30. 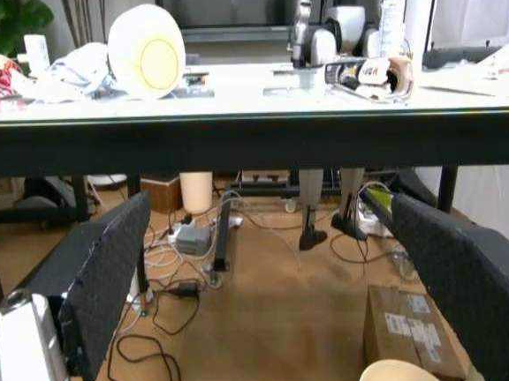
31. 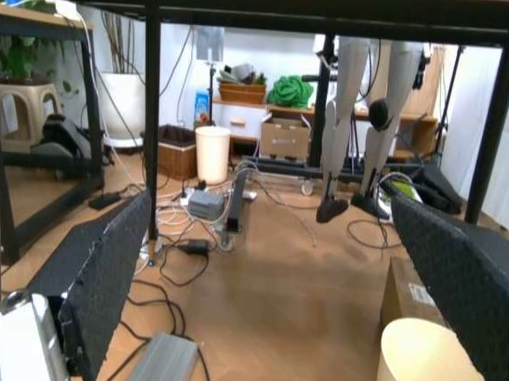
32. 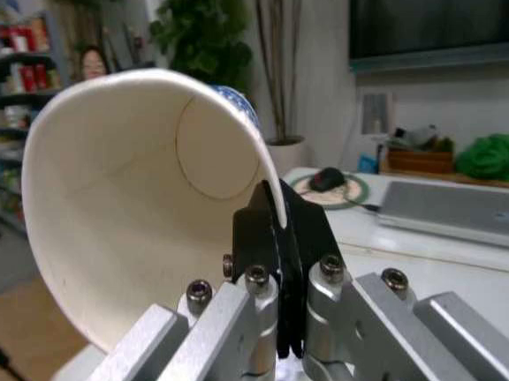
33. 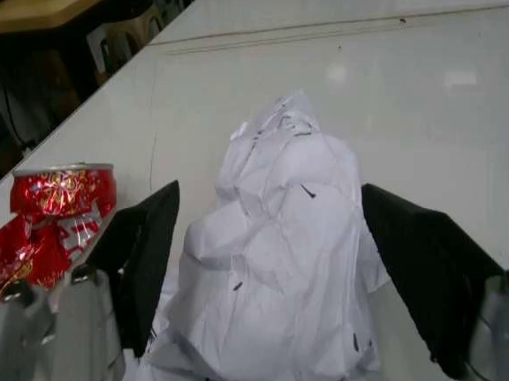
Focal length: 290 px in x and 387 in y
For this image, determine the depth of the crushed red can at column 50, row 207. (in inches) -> 5.8 inches
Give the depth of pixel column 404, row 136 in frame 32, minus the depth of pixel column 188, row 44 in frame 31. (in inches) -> -20.1 inches
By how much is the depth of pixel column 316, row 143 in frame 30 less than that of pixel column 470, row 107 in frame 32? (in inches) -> 68.4 inches
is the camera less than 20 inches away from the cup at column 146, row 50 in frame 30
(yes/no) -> yes
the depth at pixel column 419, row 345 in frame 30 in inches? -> 33.2 inches
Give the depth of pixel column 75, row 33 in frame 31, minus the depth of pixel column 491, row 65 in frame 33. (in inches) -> 47.3 inches
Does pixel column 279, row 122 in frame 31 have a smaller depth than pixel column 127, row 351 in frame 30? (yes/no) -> no
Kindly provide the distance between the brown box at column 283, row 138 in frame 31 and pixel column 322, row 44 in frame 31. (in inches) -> 40.8 inches
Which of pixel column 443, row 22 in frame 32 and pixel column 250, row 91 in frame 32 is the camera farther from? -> pixel column 250, row 91 in frame 32
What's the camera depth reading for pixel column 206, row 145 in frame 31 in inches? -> 75.5 inches
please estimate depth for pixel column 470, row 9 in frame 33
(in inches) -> 11.3 inches
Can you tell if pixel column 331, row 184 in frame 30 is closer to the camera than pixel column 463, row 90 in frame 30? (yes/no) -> no
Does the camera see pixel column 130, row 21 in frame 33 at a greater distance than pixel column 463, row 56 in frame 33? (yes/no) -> yes
